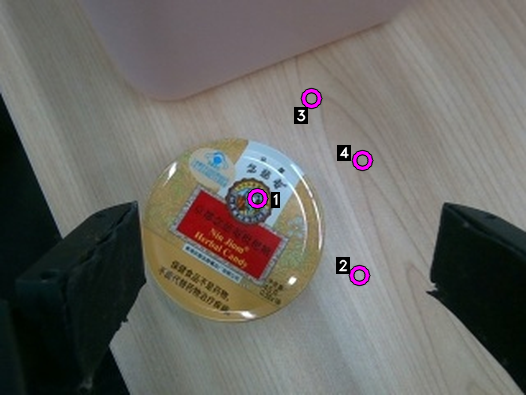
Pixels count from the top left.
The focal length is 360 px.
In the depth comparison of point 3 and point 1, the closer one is point 1.
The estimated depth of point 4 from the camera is 0.169 m.
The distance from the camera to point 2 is 0.161 m.
